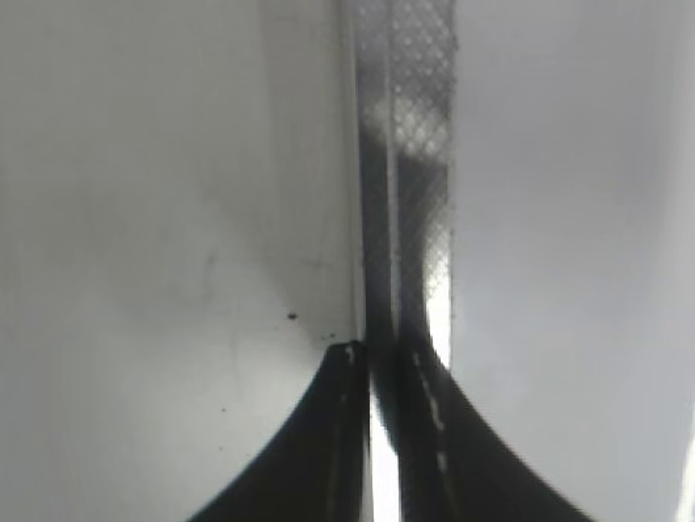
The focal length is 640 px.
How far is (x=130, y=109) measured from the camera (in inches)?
4.73

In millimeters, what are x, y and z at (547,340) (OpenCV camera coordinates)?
(46, 18, 149)

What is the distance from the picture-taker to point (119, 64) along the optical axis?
0.379 feet

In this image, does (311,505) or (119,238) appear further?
(119,238)

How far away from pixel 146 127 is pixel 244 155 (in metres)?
0.02

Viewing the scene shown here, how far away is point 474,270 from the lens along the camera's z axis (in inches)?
5.51

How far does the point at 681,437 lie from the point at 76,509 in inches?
5.66

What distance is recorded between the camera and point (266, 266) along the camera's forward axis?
0.14m

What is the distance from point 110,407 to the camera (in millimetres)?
138

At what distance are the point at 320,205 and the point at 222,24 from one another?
0.04 meters

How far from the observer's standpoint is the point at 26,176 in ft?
0.39

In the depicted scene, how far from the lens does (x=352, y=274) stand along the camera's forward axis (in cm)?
14.0

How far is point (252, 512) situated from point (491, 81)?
0.296ft

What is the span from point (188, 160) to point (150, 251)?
0.066 ft

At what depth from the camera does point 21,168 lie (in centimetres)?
11.8

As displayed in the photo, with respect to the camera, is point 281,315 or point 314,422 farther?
point 281,315

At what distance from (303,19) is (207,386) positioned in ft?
0.26

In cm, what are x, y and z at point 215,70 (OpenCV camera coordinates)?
(-2.5, -3.6, 12.1)

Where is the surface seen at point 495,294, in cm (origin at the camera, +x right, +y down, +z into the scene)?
(3.3, 0.7, 14.3)

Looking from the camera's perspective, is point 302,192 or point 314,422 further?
point 302,192

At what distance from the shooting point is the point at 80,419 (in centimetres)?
13.8
